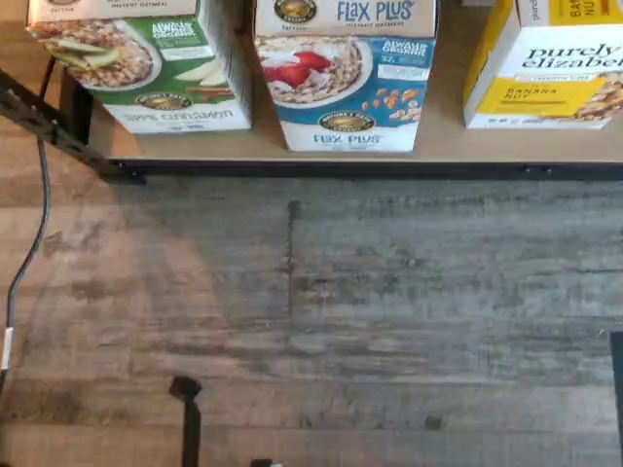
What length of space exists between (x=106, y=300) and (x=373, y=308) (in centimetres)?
30.4

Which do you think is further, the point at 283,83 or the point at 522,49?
the point at 283,83

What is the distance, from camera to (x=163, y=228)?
0.679 meters

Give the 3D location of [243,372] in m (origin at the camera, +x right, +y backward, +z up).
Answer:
(-0.084, -0.647, -0.141)

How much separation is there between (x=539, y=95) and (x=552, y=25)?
0.113m

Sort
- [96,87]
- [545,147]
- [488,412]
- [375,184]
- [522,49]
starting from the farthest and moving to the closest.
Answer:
[375,184] → [488,412] → [545,147] → [96,87] → [522,49]

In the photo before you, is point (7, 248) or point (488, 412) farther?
point (7, 248)

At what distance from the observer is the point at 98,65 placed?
0.464 meters

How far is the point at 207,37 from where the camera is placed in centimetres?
43.3

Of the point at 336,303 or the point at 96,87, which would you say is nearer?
the point at 96,87

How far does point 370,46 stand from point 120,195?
39.9 cm

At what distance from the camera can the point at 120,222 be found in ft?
2.248

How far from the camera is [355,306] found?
2.118 ft

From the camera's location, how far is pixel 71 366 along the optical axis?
666 mm

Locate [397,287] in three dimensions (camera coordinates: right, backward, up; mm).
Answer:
(86, -645, -48)

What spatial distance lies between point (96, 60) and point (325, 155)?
0.227 metres

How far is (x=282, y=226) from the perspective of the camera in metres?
0.666

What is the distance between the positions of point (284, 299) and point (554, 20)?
15.28 inches

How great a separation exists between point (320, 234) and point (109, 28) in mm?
320

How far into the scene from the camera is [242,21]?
2.047 ft

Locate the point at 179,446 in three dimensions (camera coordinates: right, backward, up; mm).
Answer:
(-153, -643, -220)

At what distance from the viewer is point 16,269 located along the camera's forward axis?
69.1 centimetres

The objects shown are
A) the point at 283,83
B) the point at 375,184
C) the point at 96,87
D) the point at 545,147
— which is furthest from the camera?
the point at 375,184
